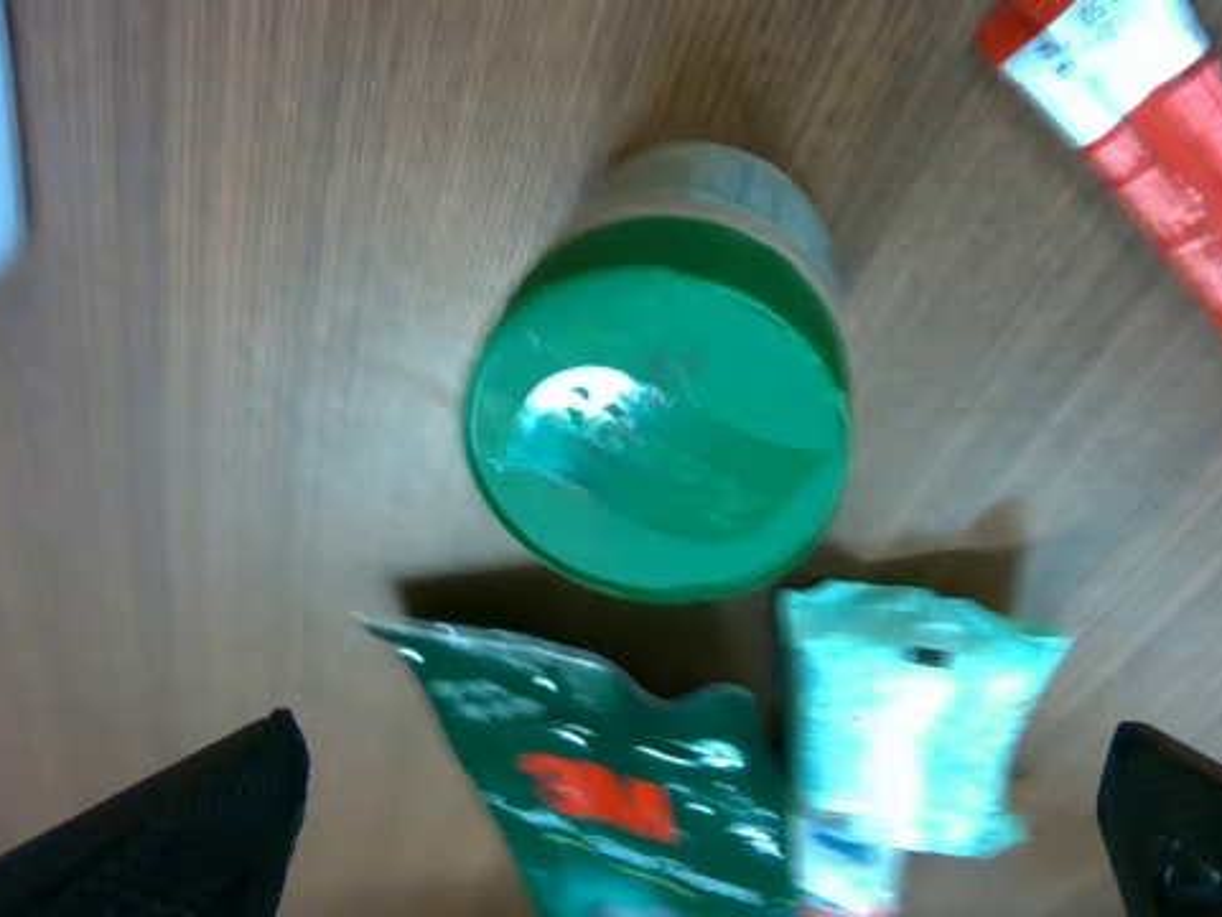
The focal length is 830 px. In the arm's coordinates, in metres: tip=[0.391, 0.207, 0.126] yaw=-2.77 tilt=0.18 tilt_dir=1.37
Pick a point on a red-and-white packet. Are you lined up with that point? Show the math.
Red-and-white packet: pixel (1108, 62)
Spot straight below the gripper: (735, 491)
Offset right in the picture ~ 0.068 m
Offset up in the picture ~ 0.057 m
Picture right, in the arm's axes = (cos(yaw), sin(yaw)) = (cos(-2.77), sin(-2.77)) = (-0.932, -0.363)
Picture up, in the arm's axes = (-sin(yaw), cos(yaw)) = (0.363, -0.932)
Move = offset right * picture right + offset up * picture up = 0.068 * (-0.932, -0.363) + 0.057 * (0.363, -0.932) = (-0.043, -0.078) m
Target = tip + move = (0.391, 0.207) + (-0.043, -0.078) = (0.348, 0.129) m
Length of the move = sqrt((-0.043)**2 + (-0.078)**2) = 0.089 m
Lined up (within 0.02 m)? 0.089 >= 0.02, so no
